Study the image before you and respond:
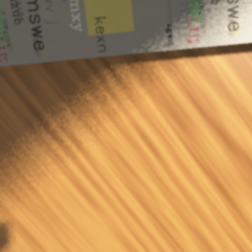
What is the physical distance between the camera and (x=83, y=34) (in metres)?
0.224

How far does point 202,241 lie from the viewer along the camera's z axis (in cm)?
28.5

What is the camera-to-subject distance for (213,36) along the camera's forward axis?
22.2cm

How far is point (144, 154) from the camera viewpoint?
27.3cm

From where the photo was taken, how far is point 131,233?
286mm

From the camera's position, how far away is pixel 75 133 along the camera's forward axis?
272 millimetres
